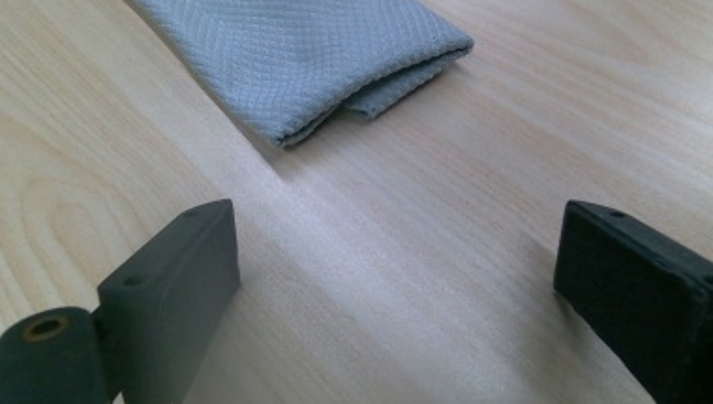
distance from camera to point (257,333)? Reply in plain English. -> Point (257,333) lies at roughly 3.9 in from the camera.
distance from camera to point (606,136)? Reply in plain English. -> Point (606,136) lies at roughly 4.9 in from the camera.
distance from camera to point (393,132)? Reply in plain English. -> Point (393,132) lies at roughly 5.0 in from the camera.
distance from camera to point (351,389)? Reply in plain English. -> Point (351,389) lies at roughly 3.6 in from the camera.
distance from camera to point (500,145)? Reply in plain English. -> Point (500,145) lies at roughly 4.9 in from the camera.
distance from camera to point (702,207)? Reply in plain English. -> Point (702,207) lies at roughly 4.4 in from the camera.
